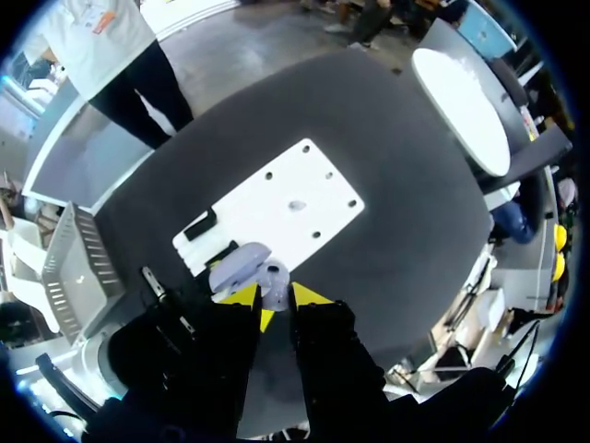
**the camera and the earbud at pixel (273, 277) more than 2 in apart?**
Yes.

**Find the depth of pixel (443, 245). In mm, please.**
303 mm.

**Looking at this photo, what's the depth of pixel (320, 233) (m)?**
0.300 m.

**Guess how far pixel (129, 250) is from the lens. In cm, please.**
29.0 cm.

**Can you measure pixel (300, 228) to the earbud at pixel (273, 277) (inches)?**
7.6 in.

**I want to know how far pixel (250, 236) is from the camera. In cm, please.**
29.8 cm.

